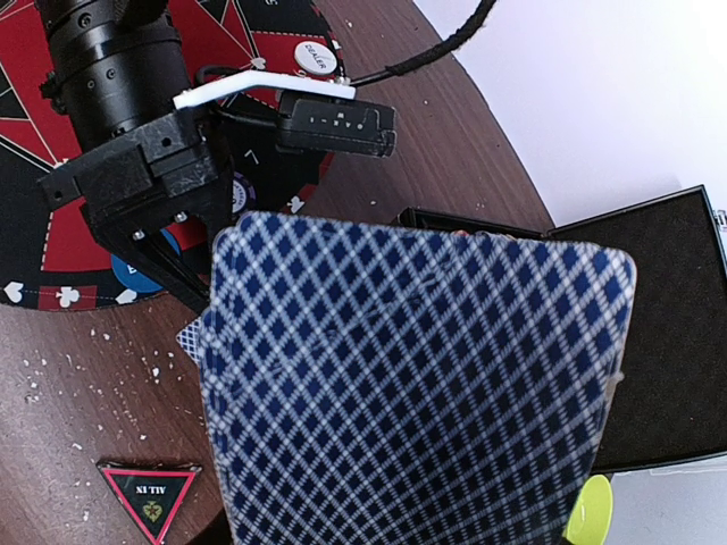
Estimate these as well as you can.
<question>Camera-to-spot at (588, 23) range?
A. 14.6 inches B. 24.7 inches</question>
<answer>A. 14.6 inches</answer>
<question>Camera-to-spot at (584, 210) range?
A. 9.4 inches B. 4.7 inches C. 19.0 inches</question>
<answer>C. 19.0 inches</answer>
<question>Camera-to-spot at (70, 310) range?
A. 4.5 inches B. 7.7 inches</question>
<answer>B. 7.7 inches</answer>
